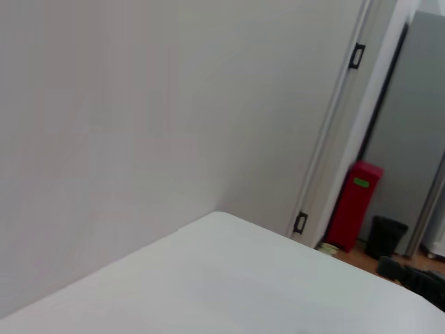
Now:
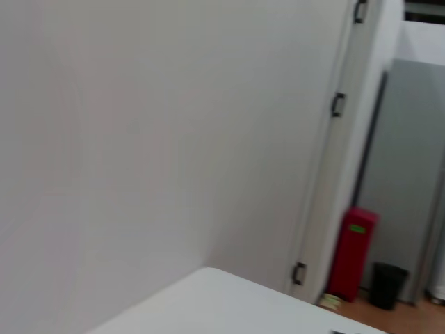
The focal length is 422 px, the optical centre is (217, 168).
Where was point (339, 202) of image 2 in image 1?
[346, 155]
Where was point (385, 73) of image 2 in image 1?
[407, 25]
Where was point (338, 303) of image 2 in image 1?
[334, 252]
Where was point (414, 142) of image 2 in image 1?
[428, 99]
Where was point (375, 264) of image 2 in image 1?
[375, 218]
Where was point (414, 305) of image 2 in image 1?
[409, 259]
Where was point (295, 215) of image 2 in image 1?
[304, 166]
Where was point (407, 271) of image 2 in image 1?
[406, 226]
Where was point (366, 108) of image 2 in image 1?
[384, 61]
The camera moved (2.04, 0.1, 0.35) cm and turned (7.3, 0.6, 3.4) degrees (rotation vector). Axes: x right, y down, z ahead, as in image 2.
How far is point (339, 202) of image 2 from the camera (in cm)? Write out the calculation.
Same point in image 1: (346, 155)
Lens distortion: small
With the camera's turn undone = (346, 155) rotated by (-7.3, -0.6, -3.4) degrees = (342, 201)
Parallax in x = 342 - 339 = 3 px, too small to triangulate
Depth by eye ~ 226.3 cm
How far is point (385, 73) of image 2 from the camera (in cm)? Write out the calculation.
Same point in image 1: (407, 25)
Lens distortion: small
With the camera's turn undone = (407, 25) rotated by (-7.3, -0.6, -3.4) degrees = (388, 73)
Parallax in x = 388 - 385 = 3 px, too small to triangulate
Depth by eye ~ 268.1 cm
